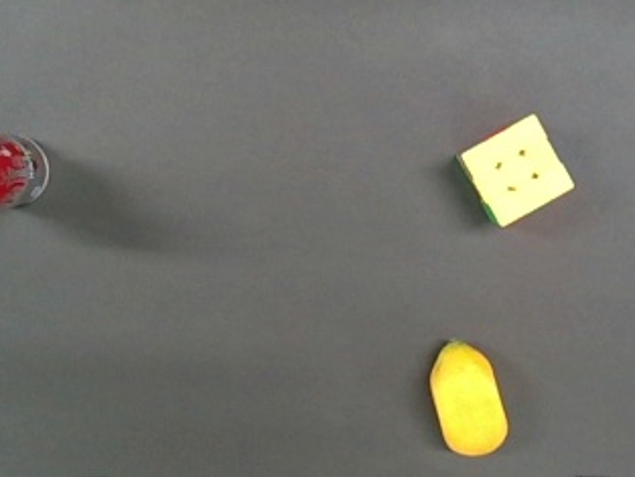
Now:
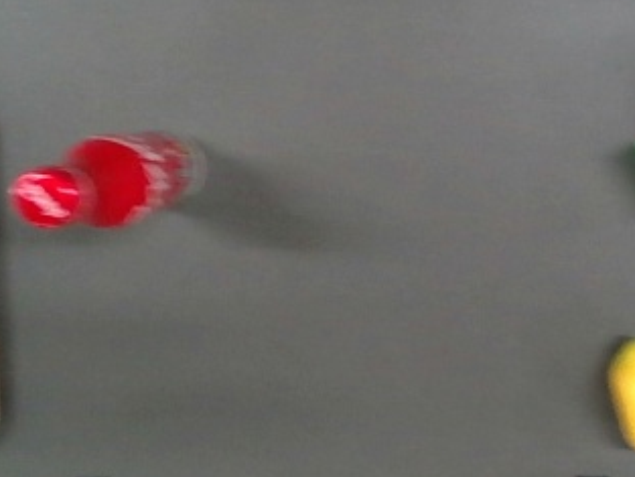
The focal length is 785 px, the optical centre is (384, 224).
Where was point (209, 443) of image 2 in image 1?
[52, 433]
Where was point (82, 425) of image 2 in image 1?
out of view
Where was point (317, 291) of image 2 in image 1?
[157, 290]
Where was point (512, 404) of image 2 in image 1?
[340, 403]
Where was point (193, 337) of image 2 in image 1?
[39, 331]
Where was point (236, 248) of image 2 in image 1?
[81, 248]
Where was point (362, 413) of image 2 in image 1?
[197, 408]
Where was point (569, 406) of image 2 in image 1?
[394, 407]
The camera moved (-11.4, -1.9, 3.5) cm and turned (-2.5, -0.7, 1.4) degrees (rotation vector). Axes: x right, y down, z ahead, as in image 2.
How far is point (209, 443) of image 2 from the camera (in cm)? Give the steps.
In image 1: (52, 433)
Lens distortion: small
Without the rotation = (52, 433) rotated by (2.5, 0.7, -1.4) degrees = (71, 404)
Disparity in x = 71 − 209 = -138 px
Pixels from centre = 71 − 384 = -313 px
Depth = (focal length × move right − pixels from centre × move ahead) / disparity = (785 × (-11.4) − (-313) × 3.5) / (-138) = (-8949 − (-1095.5)) / (-138) = -7853.5 / (-138) = 56.9 cm
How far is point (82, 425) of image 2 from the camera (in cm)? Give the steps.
In image 1: out of view, so can't triangulate
Estimated depth ≈ 56.3 cm
